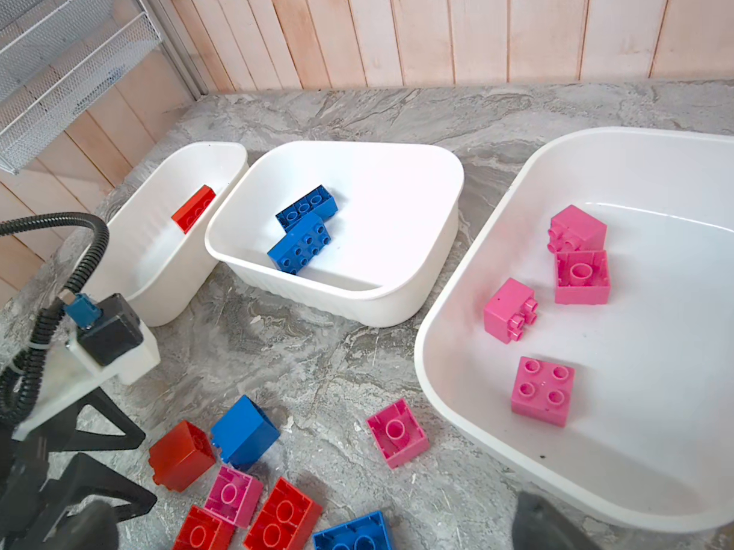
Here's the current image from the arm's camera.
Should I tell a person facing the camera to turn to their right from the pink brick at [511, 309] to find the blue brick at [354, 547]? yes
In a list sorted by decreasing x-coordinate, would an object exactly at the image centre come before or after the pink brick at [511, 309]? after
If detections are sorted by top-left-origin y in ascending order, which comes first, the pink brick at [511, 309] or the blue brick at [354, 547]? the pink brick
